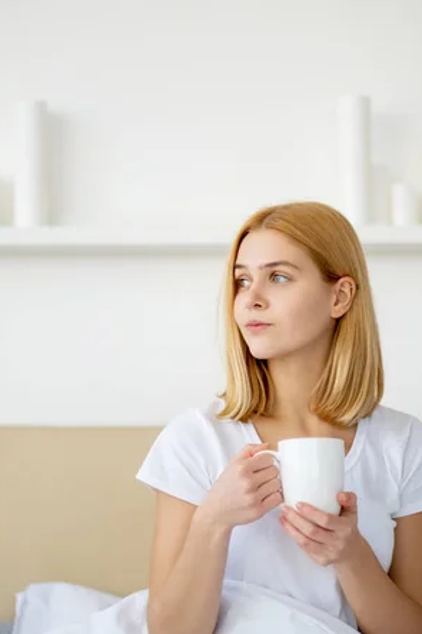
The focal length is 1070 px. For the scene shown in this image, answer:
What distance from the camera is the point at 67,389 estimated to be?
7.09 feet

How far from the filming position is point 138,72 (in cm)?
224

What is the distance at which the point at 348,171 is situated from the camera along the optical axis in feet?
6.98

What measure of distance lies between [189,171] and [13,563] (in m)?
0.85

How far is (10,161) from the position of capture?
222cm

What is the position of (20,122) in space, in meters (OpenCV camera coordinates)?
(-0.38, -0.39, 2.16)

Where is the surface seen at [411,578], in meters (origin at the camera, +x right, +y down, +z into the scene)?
(0.27, 0.35, 1.41)

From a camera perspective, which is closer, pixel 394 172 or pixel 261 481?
pixel 261 481

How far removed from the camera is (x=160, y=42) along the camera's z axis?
2242 mm

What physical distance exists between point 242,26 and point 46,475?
3.30ft

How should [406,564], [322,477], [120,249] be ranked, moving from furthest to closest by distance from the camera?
1. [120,249]
2. [406,564]
3. [322,477]

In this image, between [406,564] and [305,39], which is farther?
[305,39]

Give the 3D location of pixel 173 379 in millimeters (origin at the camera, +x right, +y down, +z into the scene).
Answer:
(-75, 127, 2165)

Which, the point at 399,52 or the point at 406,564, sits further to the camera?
the point at 399,52

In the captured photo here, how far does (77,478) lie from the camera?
204 cm

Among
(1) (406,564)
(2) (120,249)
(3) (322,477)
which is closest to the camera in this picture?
(3) (322,477)

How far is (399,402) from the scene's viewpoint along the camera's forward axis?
2.16 m

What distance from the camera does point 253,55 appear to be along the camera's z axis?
7.35ft

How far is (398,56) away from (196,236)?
587 millimetres

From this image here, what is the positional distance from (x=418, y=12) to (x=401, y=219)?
461 millimetres

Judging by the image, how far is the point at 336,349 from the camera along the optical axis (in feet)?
4.89

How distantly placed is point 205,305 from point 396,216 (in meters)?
0.42

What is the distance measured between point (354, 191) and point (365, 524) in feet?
2.91
